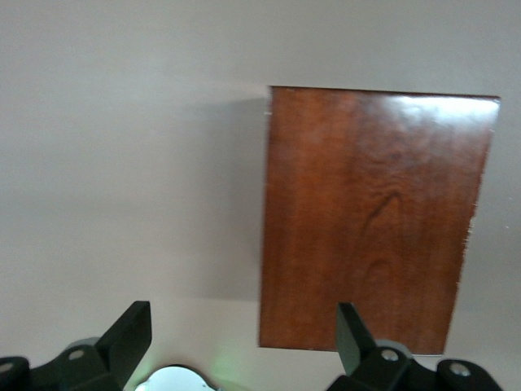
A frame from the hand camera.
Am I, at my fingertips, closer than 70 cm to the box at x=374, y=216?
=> yes
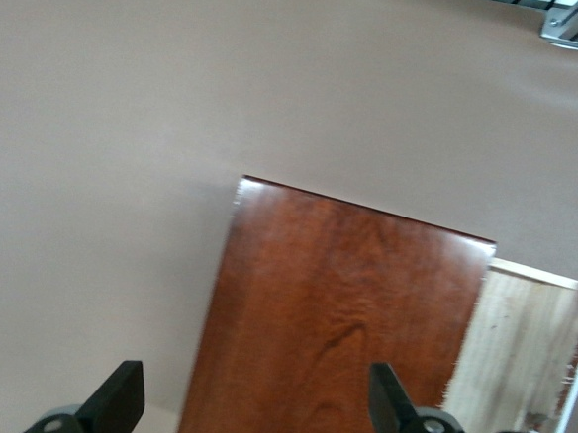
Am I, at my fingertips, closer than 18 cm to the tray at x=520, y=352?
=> no
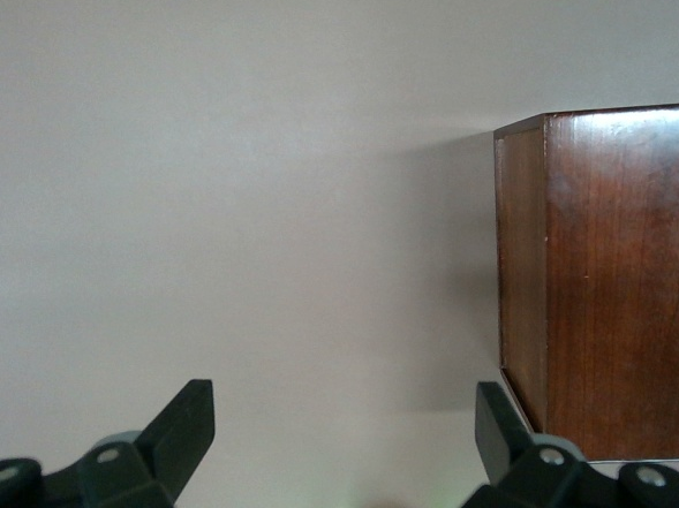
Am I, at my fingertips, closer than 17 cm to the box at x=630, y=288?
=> no
